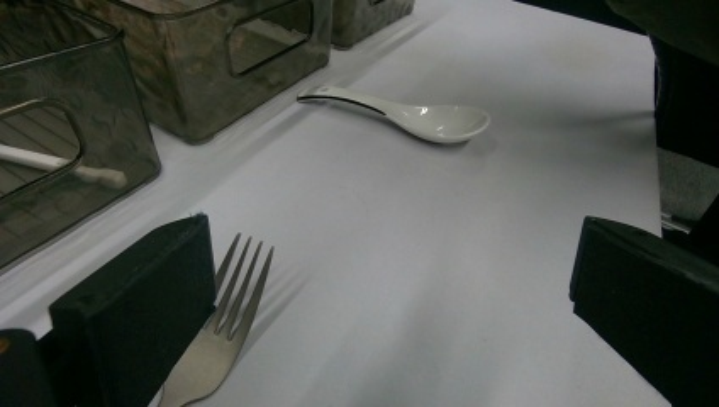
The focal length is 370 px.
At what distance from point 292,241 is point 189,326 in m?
0.11

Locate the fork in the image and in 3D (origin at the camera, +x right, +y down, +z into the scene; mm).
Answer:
(222, 326), at (-56, 50, 149)

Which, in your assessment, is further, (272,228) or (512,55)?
(512,55)

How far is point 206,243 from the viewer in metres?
0.08

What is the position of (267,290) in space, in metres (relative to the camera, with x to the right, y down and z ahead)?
(-0.041, 0.039, 0.164)

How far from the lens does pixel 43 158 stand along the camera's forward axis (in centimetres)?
18.0

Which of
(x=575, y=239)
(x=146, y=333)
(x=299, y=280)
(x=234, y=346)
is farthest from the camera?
(x=575, y=239)

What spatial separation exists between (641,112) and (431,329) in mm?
298

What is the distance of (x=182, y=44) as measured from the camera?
18.2cm

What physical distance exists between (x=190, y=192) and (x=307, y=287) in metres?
0.09

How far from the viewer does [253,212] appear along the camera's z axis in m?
0.19

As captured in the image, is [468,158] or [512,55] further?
[512,55]

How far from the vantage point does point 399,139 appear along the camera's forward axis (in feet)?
0.83

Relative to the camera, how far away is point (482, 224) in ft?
0.68

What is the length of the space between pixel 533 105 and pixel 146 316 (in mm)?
320

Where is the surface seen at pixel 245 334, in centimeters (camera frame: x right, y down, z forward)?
(-4.6, 5.3, 14.9)

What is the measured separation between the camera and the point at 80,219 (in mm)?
174

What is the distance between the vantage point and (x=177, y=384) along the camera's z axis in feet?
0.44
